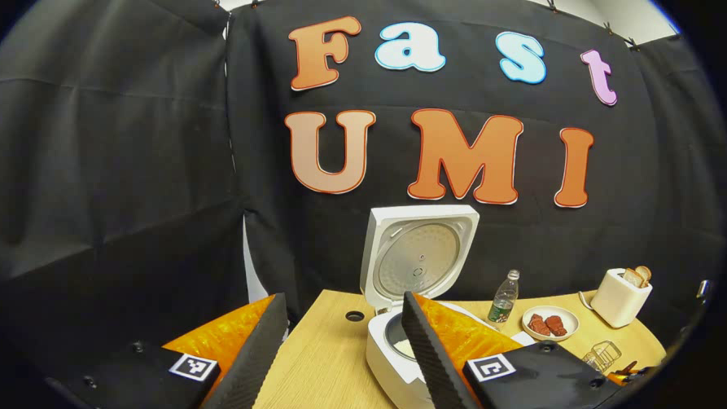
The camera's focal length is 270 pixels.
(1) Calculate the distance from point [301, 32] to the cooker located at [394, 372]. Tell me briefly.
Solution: About 1.18 meters apart.
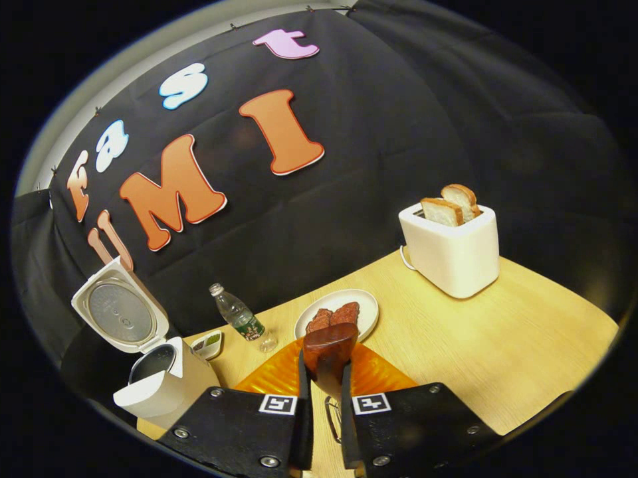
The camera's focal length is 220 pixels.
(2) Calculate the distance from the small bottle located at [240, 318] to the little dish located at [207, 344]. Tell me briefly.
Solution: About 0.31 meters apart.
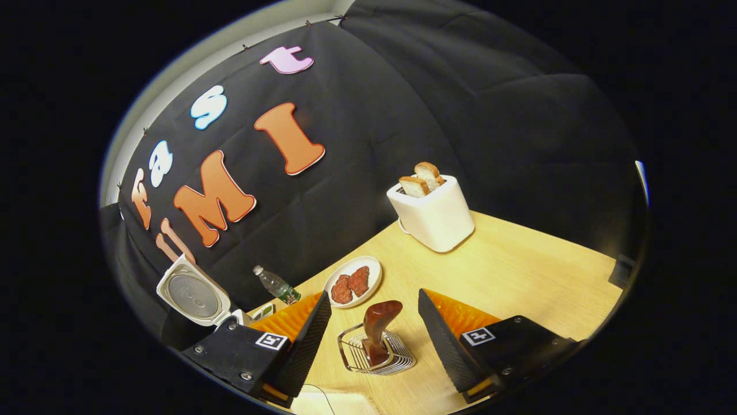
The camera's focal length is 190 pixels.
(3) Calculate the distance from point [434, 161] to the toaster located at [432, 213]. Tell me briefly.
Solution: About 0.49 meters apart.
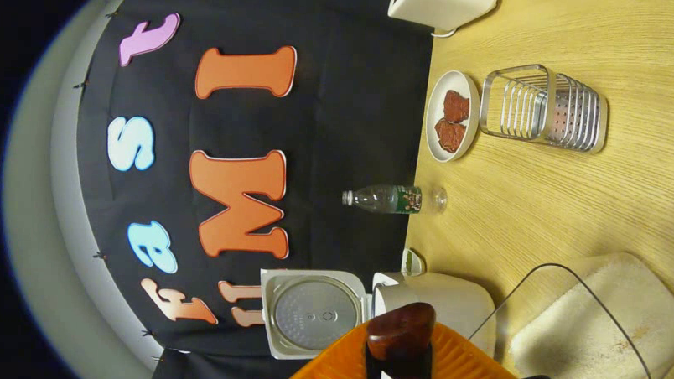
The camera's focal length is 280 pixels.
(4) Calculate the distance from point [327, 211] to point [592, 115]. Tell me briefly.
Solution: About 0.72 meters apart.
